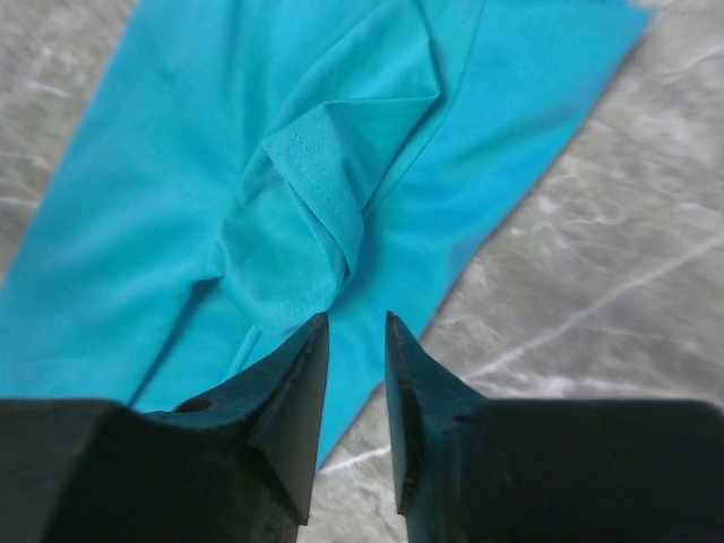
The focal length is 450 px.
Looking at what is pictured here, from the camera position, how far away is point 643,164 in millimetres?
207

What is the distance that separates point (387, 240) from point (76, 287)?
7.72 inches

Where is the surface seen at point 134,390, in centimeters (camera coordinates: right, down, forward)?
(-15.1, 7.8, 28.1)

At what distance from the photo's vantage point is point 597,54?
18.7 centimetres

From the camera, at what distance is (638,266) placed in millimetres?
216

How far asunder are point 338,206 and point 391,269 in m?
0.048

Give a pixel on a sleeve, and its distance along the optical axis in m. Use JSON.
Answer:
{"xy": [324, 192], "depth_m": 0.201}

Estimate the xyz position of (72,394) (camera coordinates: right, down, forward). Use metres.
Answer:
(-0.198, 0.083, 0.292)

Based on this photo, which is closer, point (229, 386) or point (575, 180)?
point (229, 386)

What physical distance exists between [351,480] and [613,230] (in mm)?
207

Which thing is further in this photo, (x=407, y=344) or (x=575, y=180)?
(x=575, y=180)

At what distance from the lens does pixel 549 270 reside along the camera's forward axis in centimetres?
22.5

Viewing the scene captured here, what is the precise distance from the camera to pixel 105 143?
24.9 cm

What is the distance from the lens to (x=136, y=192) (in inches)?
9.73

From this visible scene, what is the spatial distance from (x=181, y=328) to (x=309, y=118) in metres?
0.153

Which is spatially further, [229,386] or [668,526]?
[229,386]

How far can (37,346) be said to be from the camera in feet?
0.954

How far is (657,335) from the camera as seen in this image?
221 mm
